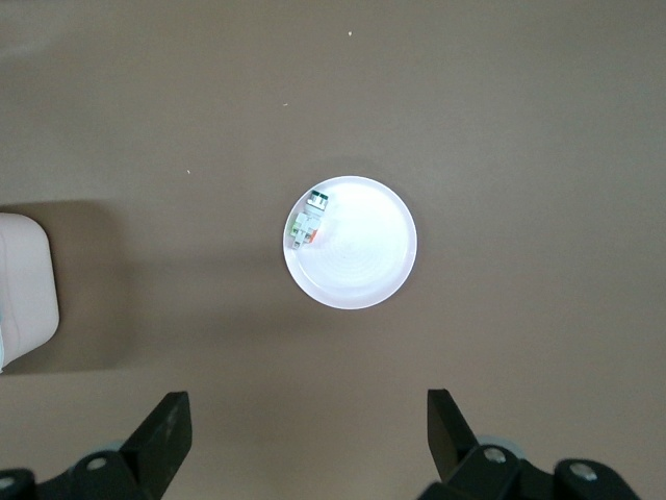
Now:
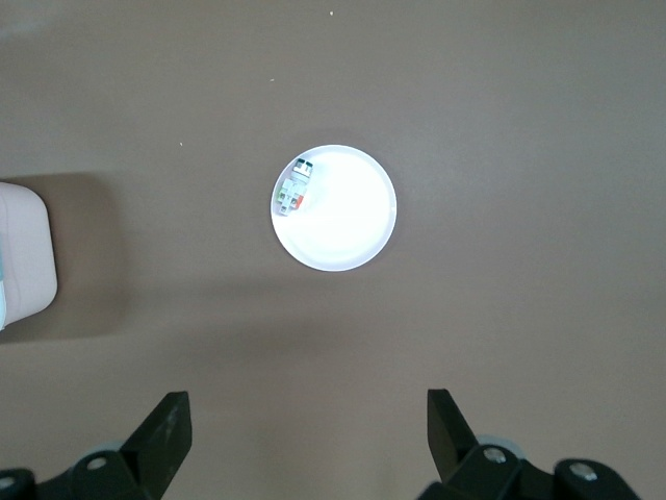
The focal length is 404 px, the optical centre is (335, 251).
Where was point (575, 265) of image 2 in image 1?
[605, 305]
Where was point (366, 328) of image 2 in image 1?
[382, 367]
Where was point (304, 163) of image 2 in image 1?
[319, 195]
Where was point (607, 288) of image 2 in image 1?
[638, 329]
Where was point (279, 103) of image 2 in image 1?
[293, 130]
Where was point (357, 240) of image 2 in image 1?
[374, 275]
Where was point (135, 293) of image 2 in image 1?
[140, 326]
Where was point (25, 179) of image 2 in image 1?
[25, 207]
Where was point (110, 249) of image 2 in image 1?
[114, 280]
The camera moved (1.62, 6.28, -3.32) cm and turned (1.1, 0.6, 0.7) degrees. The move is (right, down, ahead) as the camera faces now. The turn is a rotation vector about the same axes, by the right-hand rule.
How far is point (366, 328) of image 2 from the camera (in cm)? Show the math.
Same point in image 1: (382, 367)
Lens distortion: small
Without the rotation = (382, 367) rotated by (-1.1, -0.6, -0.7) degrees = (379, 375)
Shift in y = 375 - 328 = 47 px
Pixels from centre = 375 - 251 = 124 px
Depth = (focal length × move down - pixels from centre × move ahead) / shift = (404 × 6.28 - 124 × (-3.32)) / 47 = (2537.12 - (-411.68)) / 47 = 2948.8 / 47 = 62.7 cm
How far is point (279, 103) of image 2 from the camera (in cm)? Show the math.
Same point in image 1: (293, 130)
Lens distortion: small
Without the rotation = (293, 130) rotated by (-1.1, -0.6, -0.7) degrees = (288, 139)
Shift in y = 139 - 103 = 36 px
Pixels from centre = 139 - 251 = -112 px
Depth = (focal length × move down - pixels from centre × move ahead) / shift = (404 × 6.28 - (-112) × (-3.32)) / 36 = (2537.12 - 371.84) / 36 = 2165.28 / 36 = 60.1 cm
